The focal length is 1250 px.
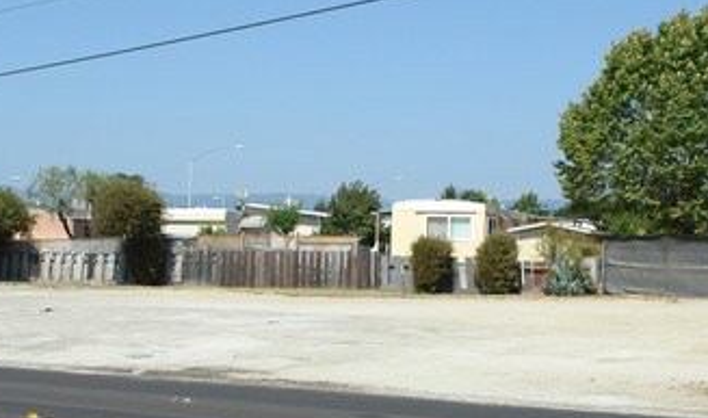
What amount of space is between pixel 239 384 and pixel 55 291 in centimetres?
2806

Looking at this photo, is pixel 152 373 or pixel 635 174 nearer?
pixel 152 373

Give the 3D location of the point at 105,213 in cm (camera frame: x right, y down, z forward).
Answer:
(-1026, 18, 5135)

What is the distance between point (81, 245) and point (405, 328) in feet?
88.6

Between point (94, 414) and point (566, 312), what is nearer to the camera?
point (94, 414)

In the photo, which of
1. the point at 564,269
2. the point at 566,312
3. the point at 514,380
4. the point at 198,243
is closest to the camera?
the point at 514,380

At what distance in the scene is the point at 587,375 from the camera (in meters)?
21.3

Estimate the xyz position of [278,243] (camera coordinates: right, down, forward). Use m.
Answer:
(-3.32, 1.52, 54.71)

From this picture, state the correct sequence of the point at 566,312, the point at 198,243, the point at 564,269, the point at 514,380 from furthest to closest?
the point at 198,243 > the point at 564,269 > the point at 566,312 > the point at 514,380

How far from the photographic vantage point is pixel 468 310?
37.1 meters

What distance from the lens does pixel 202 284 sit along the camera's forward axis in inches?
2070

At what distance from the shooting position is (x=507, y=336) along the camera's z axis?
94.1ft

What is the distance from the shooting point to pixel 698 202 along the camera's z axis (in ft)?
182

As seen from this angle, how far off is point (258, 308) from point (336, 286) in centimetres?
1188

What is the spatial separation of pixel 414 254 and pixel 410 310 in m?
10.2

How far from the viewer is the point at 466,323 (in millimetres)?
32442

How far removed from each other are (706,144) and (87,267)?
27.6 metres

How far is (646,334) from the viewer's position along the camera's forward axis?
29.2m

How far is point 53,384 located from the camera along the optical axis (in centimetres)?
1978

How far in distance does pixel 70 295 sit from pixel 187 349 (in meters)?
19.1

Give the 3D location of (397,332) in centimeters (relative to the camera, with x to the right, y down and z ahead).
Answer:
(104, 297, 3007)

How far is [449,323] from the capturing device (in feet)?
106
